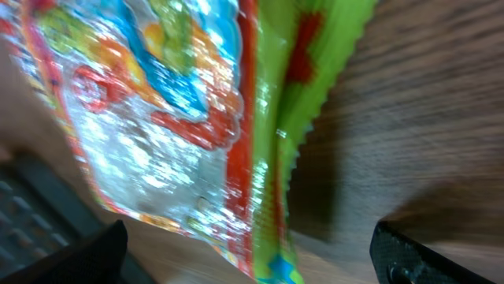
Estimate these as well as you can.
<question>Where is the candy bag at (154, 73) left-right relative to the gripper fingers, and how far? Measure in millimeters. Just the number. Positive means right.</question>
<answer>-28</answer>
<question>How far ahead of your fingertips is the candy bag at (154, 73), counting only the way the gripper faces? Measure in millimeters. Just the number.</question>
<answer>5</answer>
